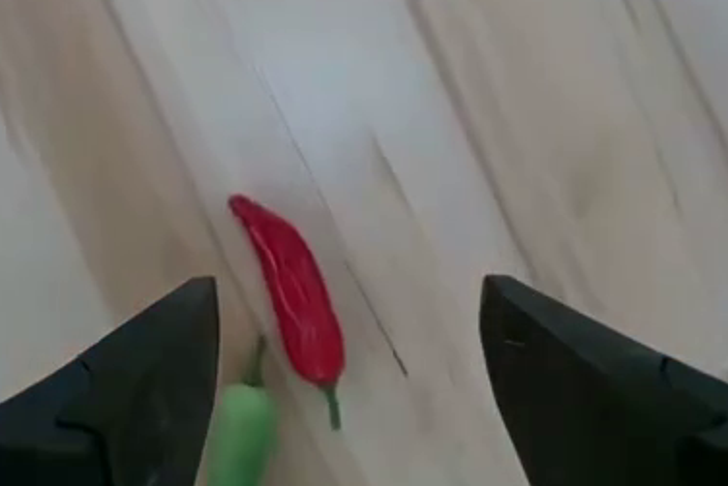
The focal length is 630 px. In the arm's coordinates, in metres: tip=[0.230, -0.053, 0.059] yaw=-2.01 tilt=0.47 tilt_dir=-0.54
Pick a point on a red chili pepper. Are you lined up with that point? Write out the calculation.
Red chili pepper: pixel (308, 322)
Spot straight below the gripper: (322, 292)
Offset right in the picture ≈ -0.004 m
Offset up in the picture ≈ -0.008 m
Picture right, in the arm's axes = (cos(yaw), sin(yaw)) = (cos(-2.01), sin(-2.01)) = (-0.425, -0.905)
Picture up, in the arm's axes = (-sin(yaw), cos(yaw)) = (0.905, -0.425)
Move = offset right × picture right + offset up × picture up = -0.004 × (-0.425, -0.905) + (-0.008) × (0.905, -0.425) = (-0.006, 0.007) m
Goal = tip + move = (0.230, -0.053) + (-0.006, 0.007) = (0.224, -0.046) m
Length of the move = √((-0.006)² + 0.007²) = 0.009 m
Lined up (within 0.02 m)? 0.009 < 0.02, so yes
